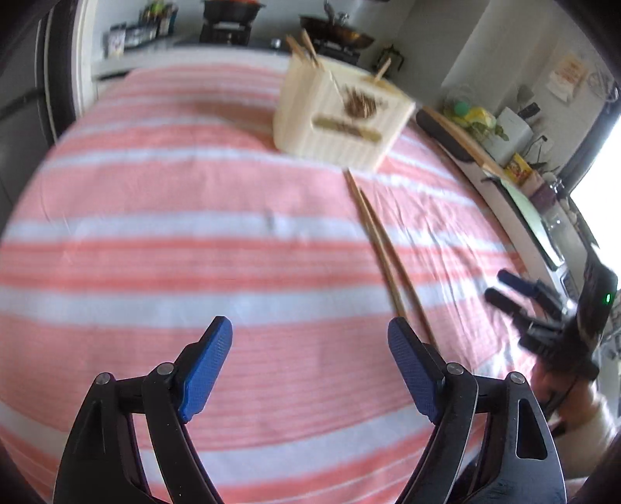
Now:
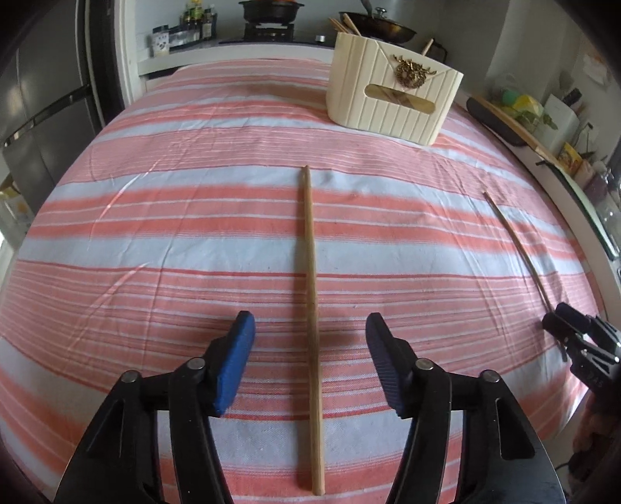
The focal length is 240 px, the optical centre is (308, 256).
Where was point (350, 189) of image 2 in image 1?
[291, 234]
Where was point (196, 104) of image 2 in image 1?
[144, 126]
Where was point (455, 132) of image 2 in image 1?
[401, 152]
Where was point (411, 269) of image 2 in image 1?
[344, 313]
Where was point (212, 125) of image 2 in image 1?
[160, 158]
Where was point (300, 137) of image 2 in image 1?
[244, 173]
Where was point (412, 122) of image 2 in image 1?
[358, 150]
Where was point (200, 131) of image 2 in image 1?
[148, 166]
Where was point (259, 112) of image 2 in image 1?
[205, 140]
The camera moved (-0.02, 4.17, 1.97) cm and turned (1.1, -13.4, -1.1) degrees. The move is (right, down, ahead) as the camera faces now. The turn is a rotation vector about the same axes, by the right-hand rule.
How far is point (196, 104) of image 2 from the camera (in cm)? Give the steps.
Same point in image 1: (144, 126)
Lens distortion: too large to triangulate
Depth ≈ 27.2 cm
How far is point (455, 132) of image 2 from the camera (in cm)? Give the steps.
Same point in image 1: (401, 152)
Lens distortion: too large to triangulate
Depth ≈ 34.8 cm
